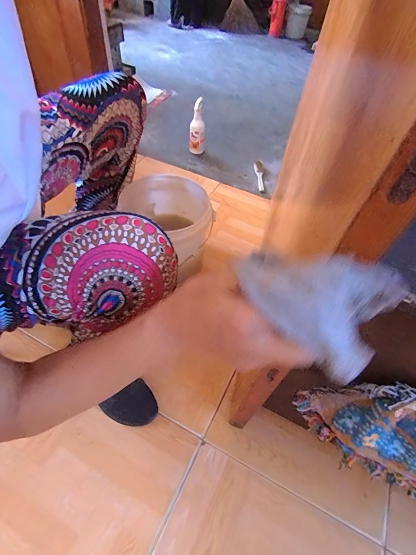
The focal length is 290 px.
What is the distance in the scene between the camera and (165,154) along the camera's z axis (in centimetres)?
138.3

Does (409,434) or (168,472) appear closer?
(409,434)

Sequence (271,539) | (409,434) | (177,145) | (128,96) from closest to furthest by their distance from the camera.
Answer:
1. (409,434)
2. (271,539)
3. (128,96)
4. (177,145)

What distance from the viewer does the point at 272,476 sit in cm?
61.6

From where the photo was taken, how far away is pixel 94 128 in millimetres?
597

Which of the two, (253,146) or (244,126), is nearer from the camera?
(253,146)

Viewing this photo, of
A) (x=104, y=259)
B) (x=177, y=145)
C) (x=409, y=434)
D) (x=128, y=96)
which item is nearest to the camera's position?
(x=104, y=259)

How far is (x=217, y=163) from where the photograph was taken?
4.362ft

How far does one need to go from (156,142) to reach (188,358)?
1.143 metres

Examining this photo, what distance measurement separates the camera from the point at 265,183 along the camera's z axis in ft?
4.195

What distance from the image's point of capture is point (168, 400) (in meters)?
0.690

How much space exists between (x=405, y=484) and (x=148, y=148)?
1454 mm

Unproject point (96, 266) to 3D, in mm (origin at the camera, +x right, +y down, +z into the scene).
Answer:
(-116, -12, 303)

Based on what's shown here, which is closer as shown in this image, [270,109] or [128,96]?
[128,96]

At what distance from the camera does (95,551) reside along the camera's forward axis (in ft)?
1.713

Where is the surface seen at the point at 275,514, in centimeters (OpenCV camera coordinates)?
(13.4, 47.0, 57.3)

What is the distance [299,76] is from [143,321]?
239.3cm

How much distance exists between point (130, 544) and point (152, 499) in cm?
7.4

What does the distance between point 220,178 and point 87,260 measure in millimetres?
1080

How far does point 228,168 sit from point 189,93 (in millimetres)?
892

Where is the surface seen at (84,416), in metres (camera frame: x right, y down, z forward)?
(-0.284, 0.319, 0.665)

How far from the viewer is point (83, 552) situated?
1.708 feet

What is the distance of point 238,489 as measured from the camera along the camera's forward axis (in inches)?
23.54
